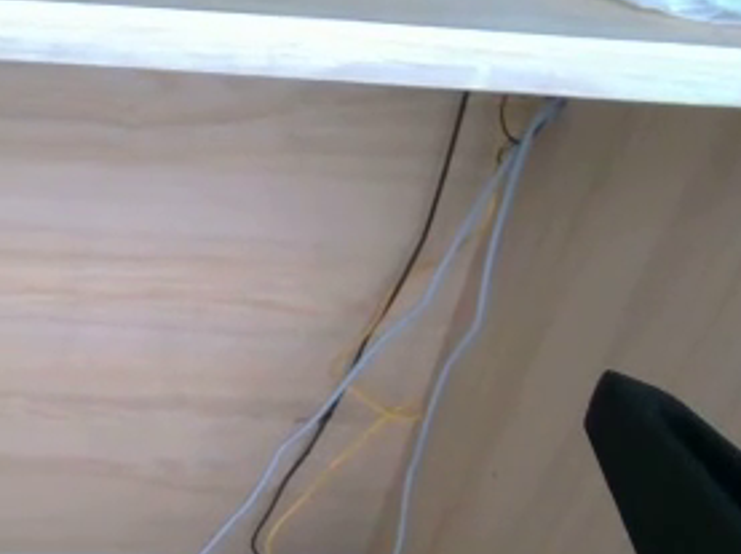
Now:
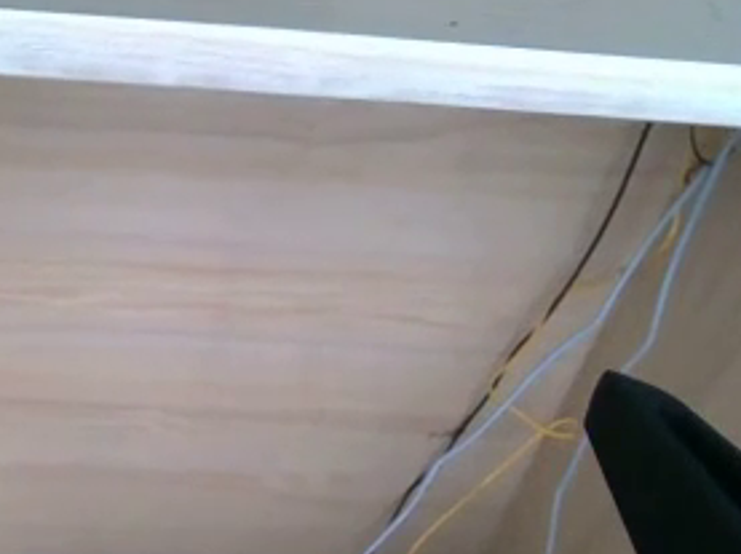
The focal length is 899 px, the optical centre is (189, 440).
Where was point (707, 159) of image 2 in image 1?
[516, 138]
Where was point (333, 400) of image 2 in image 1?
[193, 385]
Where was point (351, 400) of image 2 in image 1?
[212, 385]
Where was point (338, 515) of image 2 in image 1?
[217, 502]
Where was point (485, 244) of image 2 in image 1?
[320, 227]
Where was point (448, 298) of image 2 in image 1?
[292, 281]
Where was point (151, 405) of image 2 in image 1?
[13, 390]
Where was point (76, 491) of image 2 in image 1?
out of view
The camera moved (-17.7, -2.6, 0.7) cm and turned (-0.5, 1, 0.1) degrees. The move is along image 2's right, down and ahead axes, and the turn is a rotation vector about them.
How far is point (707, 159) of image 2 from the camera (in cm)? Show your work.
Same point in image 1: (516, 138)
Lens distortion: small
Corrected for the turn = (516, 138) rotated by (0.5, -1, -0.1) degrees = (499, 131)
Parallax in x = 499 − 707 = -208 px
Pixels from centre = 499 − 189 = 310 px
Depth = (focal length × move right − pixels from centre × move ahead) ÷ parallax = (899 × (-17.7) − 310 × 0.7) ÷ (-208) = (-15912.3 − 217) ÷ (-208) = -16129.3 ÷ (-208) = 77.5 cm
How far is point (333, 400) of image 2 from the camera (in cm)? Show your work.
Same point in image 1: (193, 385)
Lens distortion: small
Corrected for the turn = (193, 385) rotated by (0.5, -1, -0.1) degrees = (177, 377)
Parallax in x = 177 − 333 = -156 px
Pixels from centre = 177 − 189 = -12 px
Depth = (focal length × move right − pixels from centre × move ahead) ÷ parallax = (899 × (-17.7) − (-12) × 0.7) ÷ (-156) = (-15912.3 − (-8.4)) ÷ (-156) = -15903.9 ÷ (-156) = 101.9 cm
